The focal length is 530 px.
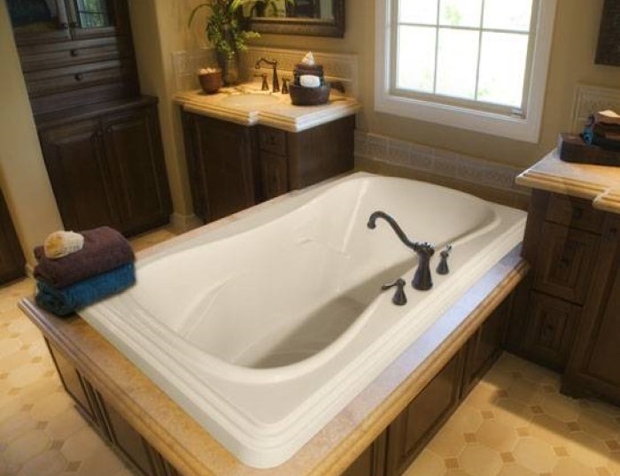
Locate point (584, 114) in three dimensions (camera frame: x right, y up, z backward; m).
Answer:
(1.12, 0.50, -2.14)

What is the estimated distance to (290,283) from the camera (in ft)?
7.52

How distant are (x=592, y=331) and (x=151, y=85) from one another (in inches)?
105

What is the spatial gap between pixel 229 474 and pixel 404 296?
29.9 inches

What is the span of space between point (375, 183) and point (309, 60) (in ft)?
2.50

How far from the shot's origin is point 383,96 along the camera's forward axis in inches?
108

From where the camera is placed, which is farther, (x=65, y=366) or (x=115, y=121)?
(x=115, y=121)

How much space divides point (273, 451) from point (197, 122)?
229 centimetres

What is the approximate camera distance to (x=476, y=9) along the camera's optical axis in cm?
235

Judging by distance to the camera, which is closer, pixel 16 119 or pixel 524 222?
pixel 524 222

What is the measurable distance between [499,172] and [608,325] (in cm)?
88

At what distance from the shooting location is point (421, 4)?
8.25 ft

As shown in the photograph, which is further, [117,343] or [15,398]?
[15,398]

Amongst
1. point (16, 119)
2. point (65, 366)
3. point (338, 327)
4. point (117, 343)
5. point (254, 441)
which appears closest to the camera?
point (254, 441)

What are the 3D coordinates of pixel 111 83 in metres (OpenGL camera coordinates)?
(-1.18, 0.92, -3.12)

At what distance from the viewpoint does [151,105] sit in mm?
3168

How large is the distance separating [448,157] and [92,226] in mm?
2076

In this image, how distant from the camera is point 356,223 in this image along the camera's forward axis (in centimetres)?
255

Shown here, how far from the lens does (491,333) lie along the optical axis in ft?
6.66

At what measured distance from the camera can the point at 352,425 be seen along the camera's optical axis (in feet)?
4.20

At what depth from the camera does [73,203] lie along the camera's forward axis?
3.01m

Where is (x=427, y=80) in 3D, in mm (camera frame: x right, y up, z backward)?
(587, 786, -2633)

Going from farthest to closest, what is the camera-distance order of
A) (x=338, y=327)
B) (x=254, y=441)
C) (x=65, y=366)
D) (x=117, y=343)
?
1. (x=338, y=327)
2. (x=65, y=366)
3. (x=117, y=343)
4. (x=254, y=441)
